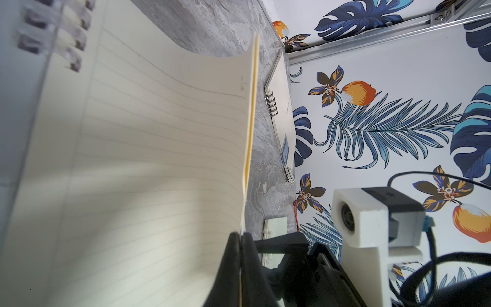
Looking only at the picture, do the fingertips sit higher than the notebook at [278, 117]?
No.
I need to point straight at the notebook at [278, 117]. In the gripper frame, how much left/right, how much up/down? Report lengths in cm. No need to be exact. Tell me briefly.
You'd move 8 cm to the right and 3 cm down.
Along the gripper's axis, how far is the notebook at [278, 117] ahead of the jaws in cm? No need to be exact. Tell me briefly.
Looks like 30 cm.
